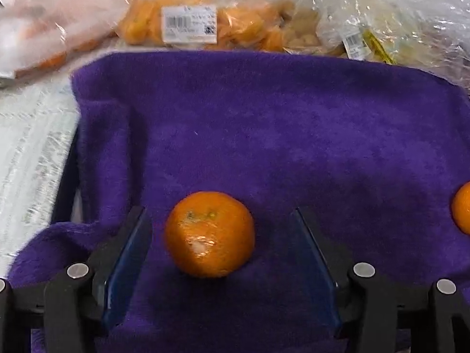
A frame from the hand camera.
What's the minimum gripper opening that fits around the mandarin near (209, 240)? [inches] 1.6 inches
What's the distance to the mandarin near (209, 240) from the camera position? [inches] Depth: 4.8 inches.
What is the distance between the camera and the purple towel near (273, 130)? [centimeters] 21.2 centimeters.
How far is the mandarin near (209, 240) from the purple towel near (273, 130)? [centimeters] About 11.1 centimeters, straight-line.
